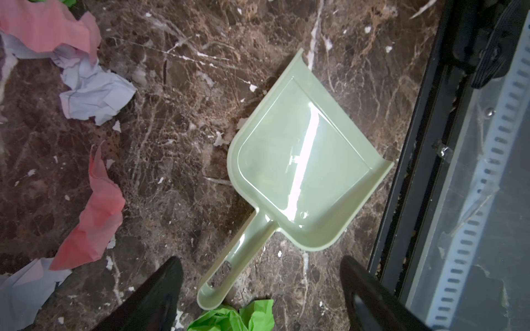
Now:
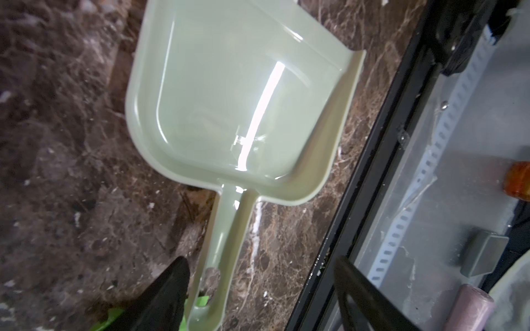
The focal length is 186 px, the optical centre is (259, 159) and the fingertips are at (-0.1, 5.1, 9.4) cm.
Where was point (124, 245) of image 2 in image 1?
[216, 259]
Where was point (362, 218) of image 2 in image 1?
[412, 234]
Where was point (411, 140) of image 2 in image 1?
[455, 152]
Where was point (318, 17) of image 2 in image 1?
[329, 83]
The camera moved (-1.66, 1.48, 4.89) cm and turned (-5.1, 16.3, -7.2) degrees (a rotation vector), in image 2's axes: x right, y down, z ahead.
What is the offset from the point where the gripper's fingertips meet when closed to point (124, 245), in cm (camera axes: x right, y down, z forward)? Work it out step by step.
In image 1: (216, 259)
Lens distortion: small, but non-square pixels can throw off triangulation
Depth ≈ 10.9 cm
Right of the camera ≈ -7.9 cm
Down from the camera ≈ 4.7 cm
Offset = (right, down, depth) - fingertips = (-7.9, 4.7, 10.9) - (-0.1, 5.1, 9.4) = (-7.8, -0.4, 1.5) cm
If I closed now, would that point be between the fingertips? no
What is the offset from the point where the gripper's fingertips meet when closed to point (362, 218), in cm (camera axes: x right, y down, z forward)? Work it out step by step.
In image 1: (412, 234)
Lens distortion: small
With the camera's turn undone = (412, 234) rotated by (5.1, -16.3, 7.2) degrees = (328, 218)
Disparity in x = 328 - 362 = -34 px
Pixels from centre = 328 - 259 = 69 px
Depth = (focal length * move right - pixels from centre * move ahead) / disparity = (186 * (-1.66) - 69 * 4.89) / (-34) = (-308.76 - 337.41) / (-34) = -646.17 / (-34) = 19.0 cm
Right of the camera ≈ 10.5 cm
Down from the camera ≈ 5.6 cm
Offset = (right, down, depth) - fingertips = (10.5, 5.6, 19.0) - (-0.1, 5.1, 9.4) = (10.6, 0.5, 9.6) cm
If I closed now, would that point be between the fingertips? no
